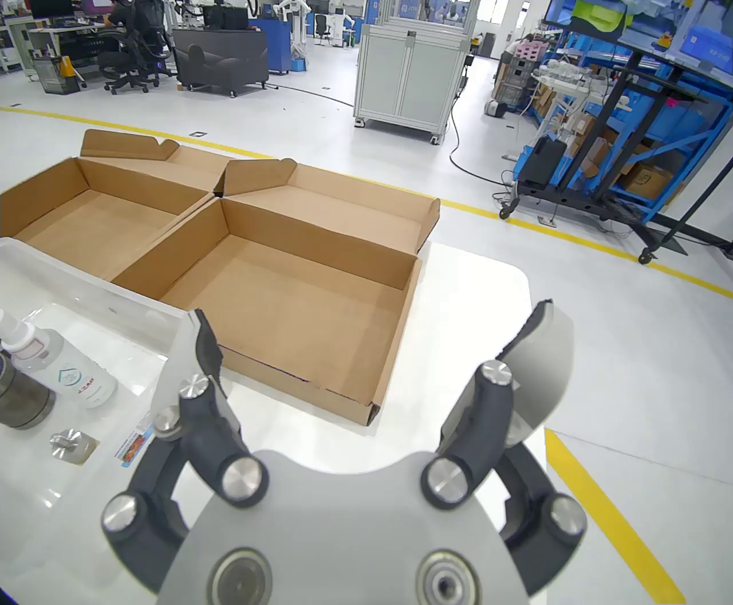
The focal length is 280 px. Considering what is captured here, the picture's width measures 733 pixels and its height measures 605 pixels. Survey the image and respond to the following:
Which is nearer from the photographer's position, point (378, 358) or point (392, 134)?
point (378, 358)

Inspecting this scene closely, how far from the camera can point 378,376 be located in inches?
12.79

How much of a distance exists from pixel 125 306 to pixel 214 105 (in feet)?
10.739

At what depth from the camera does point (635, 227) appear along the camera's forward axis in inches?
66.84

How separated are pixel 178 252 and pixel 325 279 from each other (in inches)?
8.05

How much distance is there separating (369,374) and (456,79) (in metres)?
2.554

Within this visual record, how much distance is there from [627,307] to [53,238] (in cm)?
206.0

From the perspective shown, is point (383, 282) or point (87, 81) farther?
point (87, 81)

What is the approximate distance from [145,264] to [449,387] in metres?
0.400

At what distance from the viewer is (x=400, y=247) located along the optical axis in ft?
1.271

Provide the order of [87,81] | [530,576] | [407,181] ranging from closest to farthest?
1. [530,576]
2. [407,181]
3. [87,81]

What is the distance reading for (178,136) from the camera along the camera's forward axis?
2.089 meters

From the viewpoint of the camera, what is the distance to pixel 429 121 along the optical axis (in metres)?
2.299

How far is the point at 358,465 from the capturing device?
0.860 ft

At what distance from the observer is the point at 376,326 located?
0.371 metres

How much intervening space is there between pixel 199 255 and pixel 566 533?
18.34 inches

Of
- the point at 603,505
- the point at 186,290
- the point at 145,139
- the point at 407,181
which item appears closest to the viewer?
the point at 186,290

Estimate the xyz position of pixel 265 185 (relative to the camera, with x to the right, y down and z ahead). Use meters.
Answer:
(-0.170, -0.200, 0.513)

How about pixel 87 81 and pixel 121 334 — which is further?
pixel 87 81

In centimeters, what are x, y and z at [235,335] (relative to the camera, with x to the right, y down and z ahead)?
(-15.0, 5.4, 34.1)

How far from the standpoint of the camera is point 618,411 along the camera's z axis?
91.6 cm

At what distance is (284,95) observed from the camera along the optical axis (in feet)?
9.990

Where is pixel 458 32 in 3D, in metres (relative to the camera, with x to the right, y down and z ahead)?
(0.760, -1.894, 1.860)
